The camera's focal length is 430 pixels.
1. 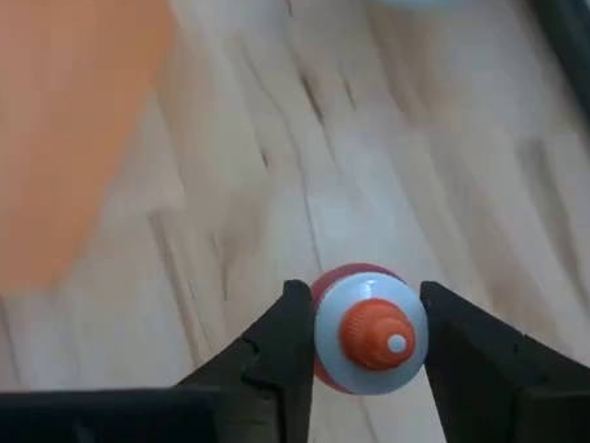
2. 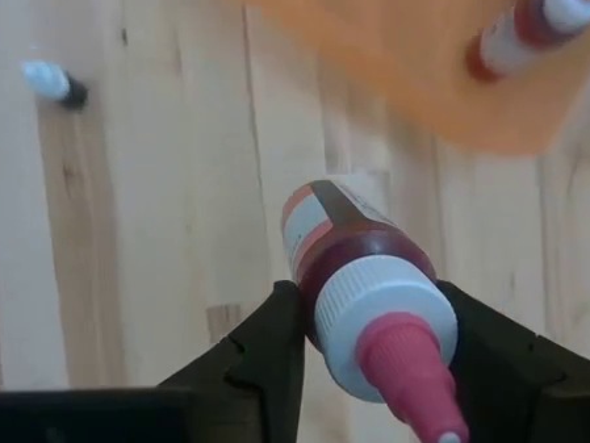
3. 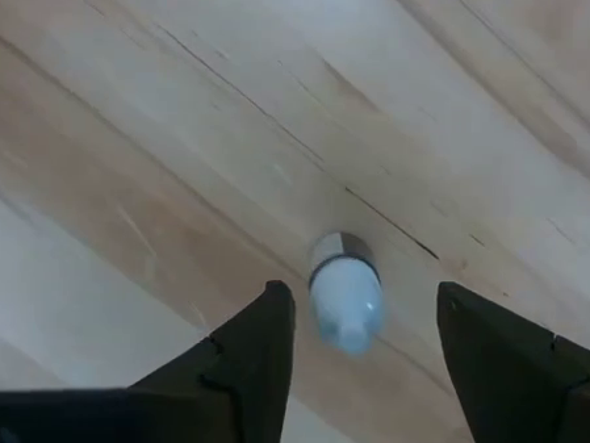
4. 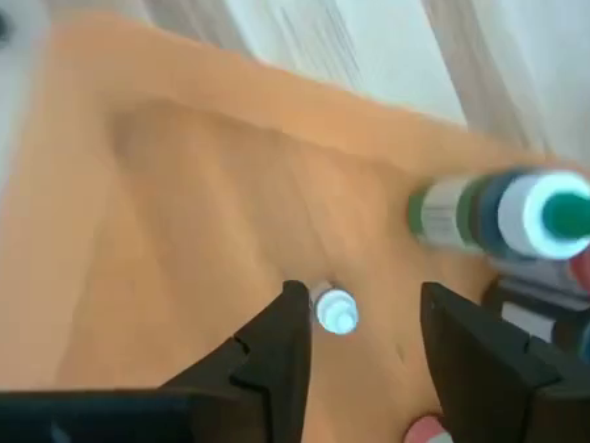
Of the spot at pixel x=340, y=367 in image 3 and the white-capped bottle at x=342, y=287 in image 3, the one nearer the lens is the white-capped bottle at x=342, y=287 in image 3.
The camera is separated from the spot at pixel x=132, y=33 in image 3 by 121 millimetres.
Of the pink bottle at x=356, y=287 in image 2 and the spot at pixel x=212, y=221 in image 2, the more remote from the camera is the spot at pixel x=212, y=221 in image 2.
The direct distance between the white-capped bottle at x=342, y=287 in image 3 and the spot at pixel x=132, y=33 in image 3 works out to 90 millimetres.
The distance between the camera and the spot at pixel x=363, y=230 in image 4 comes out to 218 millimetres.
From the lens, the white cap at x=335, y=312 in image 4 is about 178 millimetres away.
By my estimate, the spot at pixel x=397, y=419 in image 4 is 222 millimetres from the camera.
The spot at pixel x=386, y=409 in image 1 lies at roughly 202 millimetres from the camera.
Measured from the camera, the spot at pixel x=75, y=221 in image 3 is 134 millimetres away.
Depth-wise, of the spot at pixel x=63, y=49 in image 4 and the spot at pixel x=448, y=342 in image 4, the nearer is the spot at pixel x=448, y=342 in image 4.
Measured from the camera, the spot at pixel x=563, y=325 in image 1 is 211 millimetres away.
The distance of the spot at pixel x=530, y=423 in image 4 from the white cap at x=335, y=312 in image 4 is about 123 millimetres.
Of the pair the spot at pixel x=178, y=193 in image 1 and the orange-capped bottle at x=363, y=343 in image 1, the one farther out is the spot at pixel x=178, y=193 in image 1.
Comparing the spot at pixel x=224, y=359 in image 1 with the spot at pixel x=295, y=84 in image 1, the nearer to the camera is the spot at pixel x=224, y=359 in image 1.
